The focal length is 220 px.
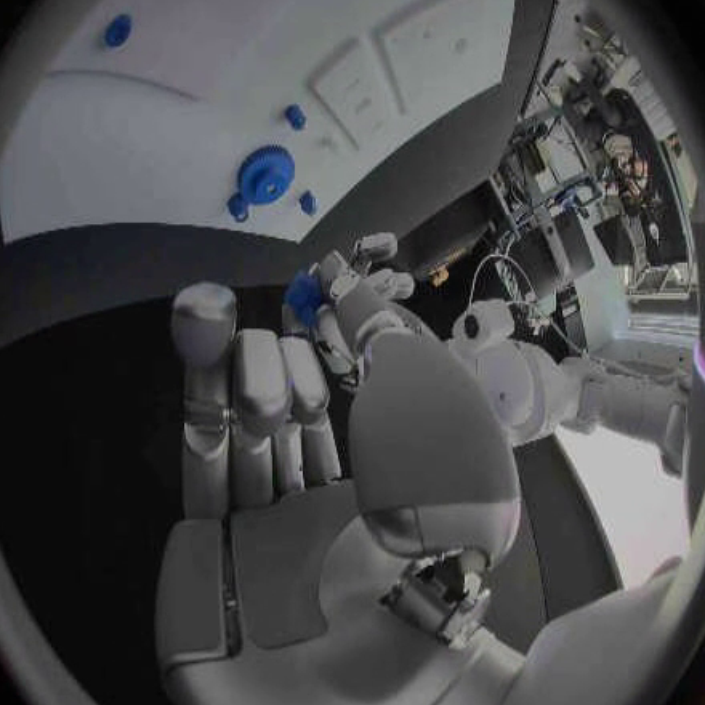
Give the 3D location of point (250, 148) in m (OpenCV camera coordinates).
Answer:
(-0.089, -0.148, 0.148)

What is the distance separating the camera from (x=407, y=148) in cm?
26.6

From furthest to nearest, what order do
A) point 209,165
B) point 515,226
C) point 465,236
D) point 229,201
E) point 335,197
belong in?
point 465,236, point 515,226, point 335,197, point 229,201, point 209,165

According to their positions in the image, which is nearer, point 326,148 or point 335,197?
point 326,148

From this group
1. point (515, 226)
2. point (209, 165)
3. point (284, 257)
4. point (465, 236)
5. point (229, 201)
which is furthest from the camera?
point (465, 236)

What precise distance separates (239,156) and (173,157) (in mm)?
59

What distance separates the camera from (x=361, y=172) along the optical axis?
26.7 centimetres

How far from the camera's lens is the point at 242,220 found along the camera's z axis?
0.636 ft

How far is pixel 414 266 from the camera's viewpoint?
140.9 cm

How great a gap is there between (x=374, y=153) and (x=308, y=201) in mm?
102

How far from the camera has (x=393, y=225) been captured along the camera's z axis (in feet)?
1.744

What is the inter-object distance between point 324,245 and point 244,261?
182mm

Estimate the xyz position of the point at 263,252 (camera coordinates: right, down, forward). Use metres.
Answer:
(-0.145, -0.133, 0.324)

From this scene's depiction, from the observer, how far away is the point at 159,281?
20.6 centimetres

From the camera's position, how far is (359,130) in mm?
189

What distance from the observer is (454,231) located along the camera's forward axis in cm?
121.1

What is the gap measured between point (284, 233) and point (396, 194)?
0.776ft

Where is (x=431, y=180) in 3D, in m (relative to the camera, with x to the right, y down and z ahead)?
(0.171, -0.293, 0.391)

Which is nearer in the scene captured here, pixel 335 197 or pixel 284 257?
pixel 335 197

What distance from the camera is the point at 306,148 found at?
0.605ft

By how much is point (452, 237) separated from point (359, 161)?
4.039ft

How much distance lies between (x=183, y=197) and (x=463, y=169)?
531mm

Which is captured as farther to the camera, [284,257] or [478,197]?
[478,197]
